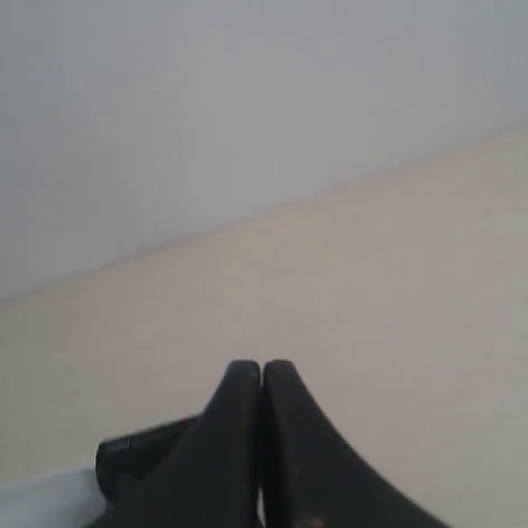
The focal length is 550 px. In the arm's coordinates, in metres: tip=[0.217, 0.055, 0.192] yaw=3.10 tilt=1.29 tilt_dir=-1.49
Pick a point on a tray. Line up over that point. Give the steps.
Tray: at (2, 510)
Where the gripper would land: below the image
Offset right in the image ≈ -0.285 m
Offset up in the image ≈ 0.127 m
Image right, in the arm's axes = (cos(yaw), sin(yaw)) = (cos(3.10), sin(3.10)) = (-0.999, 0.042)
Image up, in the arm's axes = (-sin(yaw), cos(yaw)) = (-0.042, -0.999)
Move = offset right × image right + offset up × image up = -0.285 × (-0.999, 0.042) + 0.127 × (-0.042, -0.999) = (0.279, -0.139) m
Goal = tip + move = (0.217, 0.055) + (0.279, -0.139) = (0.496, -0.084) m
Distance to move = √(0.279² + (-0.139)²) = 0.312 m
Lined up before moving (within 0.02 m)? 0.312 ≥ 0.02, so no
